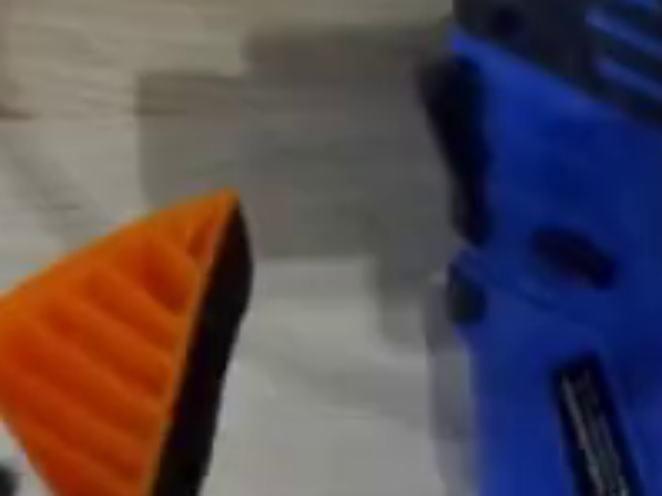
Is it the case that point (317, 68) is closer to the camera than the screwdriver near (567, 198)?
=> No.
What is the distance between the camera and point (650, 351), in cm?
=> Approx. 22 centimetres.
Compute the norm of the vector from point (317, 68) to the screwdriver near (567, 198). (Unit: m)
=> Approx. 0.06 metres.
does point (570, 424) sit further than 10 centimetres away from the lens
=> Yes.
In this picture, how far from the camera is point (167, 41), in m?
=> Approx. 0.25 metres.
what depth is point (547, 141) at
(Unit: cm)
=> Approx. 21 centimetres.
